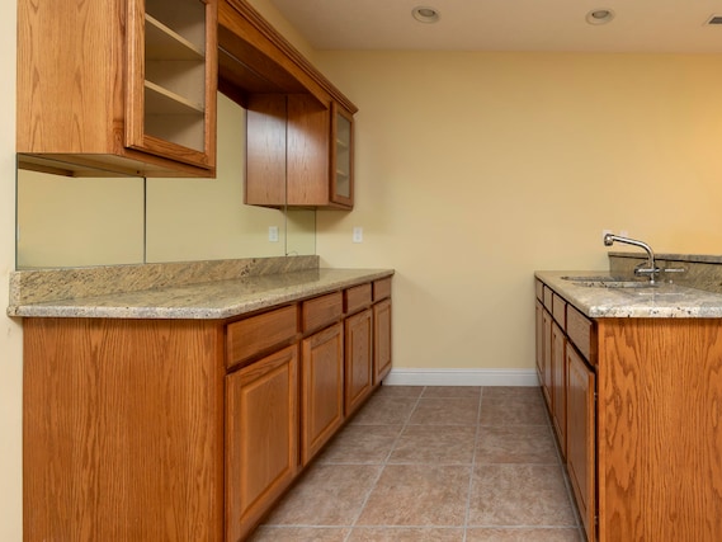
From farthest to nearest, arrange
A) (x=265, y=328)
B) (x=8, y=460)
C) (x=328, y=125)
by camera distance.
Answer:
(x=328, y=125)
(x=265, y=328)
(x=8, y=460)

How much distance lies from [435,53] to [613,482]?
3.21 m

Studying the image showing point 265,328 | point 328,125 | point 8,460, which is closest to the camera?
point 8,460

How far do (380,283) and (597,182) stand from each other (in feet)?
5.51

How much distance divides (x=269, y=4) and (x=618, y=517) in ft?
9.99

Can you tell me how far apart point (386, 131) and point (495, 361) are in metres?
1.81

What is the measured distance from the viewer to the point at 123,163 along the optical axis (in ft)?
6.01

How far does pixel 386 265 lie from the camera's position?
4.01 meters

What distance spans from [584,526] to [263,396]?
3.62 ft

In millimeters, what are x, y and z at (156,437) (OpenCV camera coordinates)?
(-551, 448, 1522)

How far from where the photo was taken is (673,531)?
1522 millimetres

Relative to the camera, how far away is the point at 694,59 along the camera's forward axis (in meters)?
3.80

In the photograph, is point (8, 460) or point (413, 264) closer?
point (8, 460)

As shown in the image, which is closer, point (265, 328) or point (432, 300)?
point (265, 328)

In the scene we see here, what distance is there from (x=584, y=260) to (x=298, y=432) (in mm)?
2572

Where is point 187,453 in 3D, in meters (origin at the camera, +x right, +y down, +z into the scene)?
(-0.47, 0.49, 1.52)

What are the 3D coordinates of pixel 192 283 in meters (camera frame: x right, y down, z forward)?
(-0.69, 0.05, 2.32)

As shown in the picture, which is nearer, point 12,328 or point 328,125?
point 12,328

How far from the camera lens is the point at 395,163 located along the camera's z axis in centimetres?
399

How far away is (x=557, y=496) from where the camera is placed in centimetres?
215

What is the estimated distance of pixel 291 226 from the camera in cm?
366

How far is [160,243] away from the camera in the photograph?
2248 mm

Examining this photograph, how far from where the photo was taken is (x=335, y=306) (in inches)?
105
